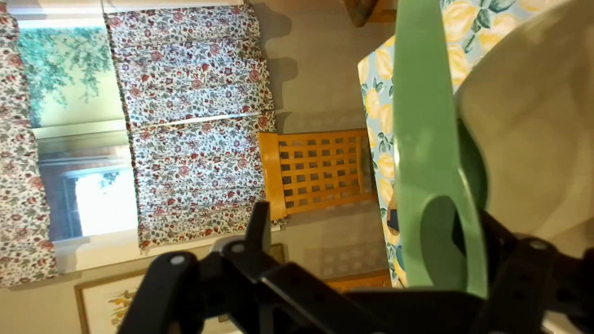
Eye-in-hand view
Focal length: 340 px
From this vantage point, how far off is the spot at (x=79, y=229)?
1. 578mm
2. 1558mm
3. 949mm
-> 2
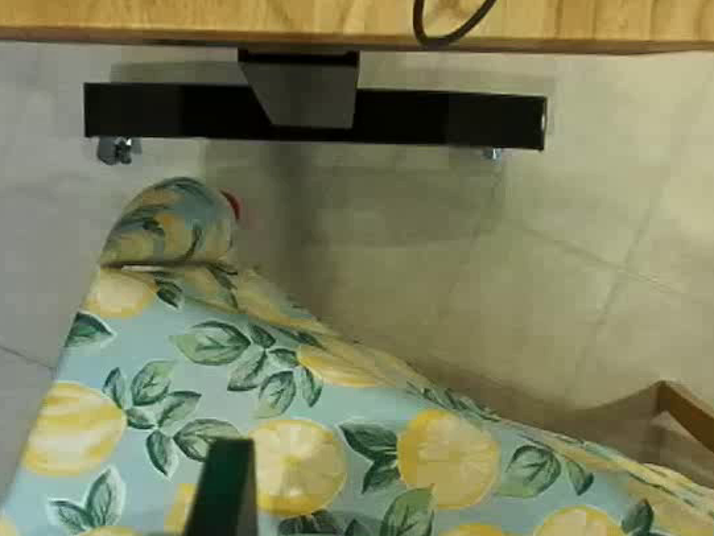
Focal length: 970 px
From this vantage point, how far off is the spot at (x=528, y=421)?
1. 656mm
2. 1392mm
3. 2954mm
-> 2
